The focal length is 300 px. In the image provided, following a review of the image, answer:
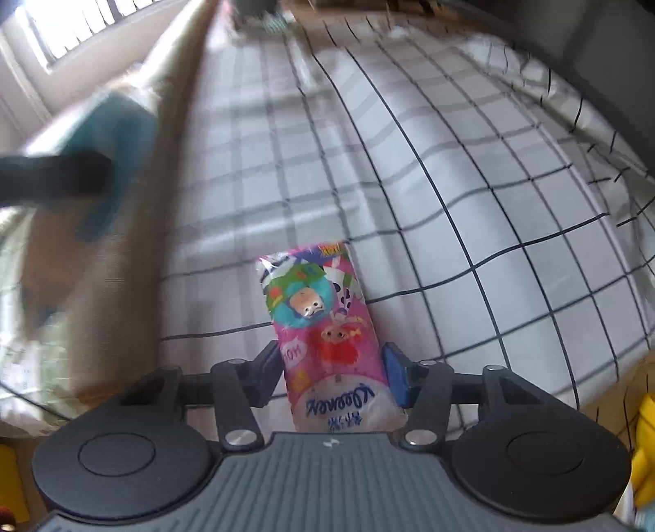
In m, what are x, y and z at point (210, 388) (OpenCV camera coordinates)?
(-0.037, 0.033, 0.082)

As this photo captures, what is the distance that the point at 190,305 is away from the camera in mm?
203

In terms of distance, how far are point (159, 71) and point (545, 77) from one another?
0.511m

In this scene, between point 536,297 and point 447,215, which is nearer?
point 536,297

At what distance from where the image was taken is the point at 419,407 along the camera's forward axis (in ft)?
0.224

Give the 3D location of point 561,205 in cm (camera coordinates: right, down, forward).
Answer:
(18.2, -5.9, 18.5)

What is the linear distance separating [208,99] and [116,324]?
31.6cm

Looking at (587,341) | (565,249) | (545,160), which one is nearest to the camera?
(587,341)

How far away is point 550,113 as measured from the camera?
23.6 cm

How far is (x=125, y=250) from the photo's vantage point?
178 millimetres

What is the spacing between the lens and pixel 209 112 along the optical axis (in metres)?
0.308

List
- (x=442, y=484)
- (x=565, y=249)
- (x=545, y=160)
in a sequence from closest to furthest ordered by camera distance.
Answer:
(x=442, y=484), (x=565, y=249), (x=545, y=160)

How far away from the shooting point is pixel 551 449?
0.043 meters

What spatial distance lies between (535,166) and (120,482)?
0.992 feet

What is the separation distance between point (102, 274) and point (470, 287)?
0.802 feet

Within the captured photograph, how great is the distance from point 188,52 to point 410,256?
1.667 feet

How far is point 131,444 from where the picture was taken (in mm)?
46

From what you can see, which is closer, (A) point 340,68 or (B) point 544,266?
(B) point 544,266

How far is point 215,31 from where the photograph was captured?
46.7 cm

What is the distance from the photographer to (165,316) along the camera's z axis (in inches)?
7.80

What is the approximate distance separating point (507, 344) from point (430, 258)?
0.260 feet

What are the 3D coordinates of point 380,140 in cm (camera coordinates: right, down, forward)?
(4.4, -12.7, 25.5)
